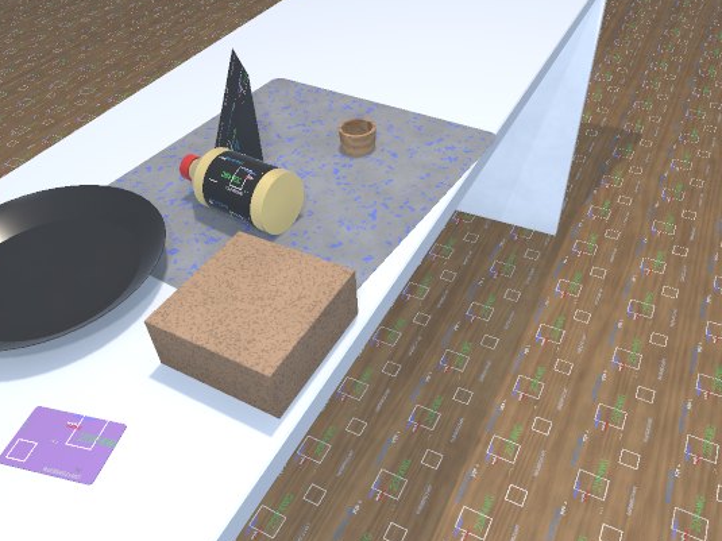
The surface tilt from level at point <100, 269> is 0 degrees.
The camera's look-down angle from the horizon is 42 degrees.
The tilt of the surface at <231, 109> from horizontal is 69 degrees.
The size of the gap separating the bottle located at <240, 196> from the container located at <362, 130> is 11.9cm.
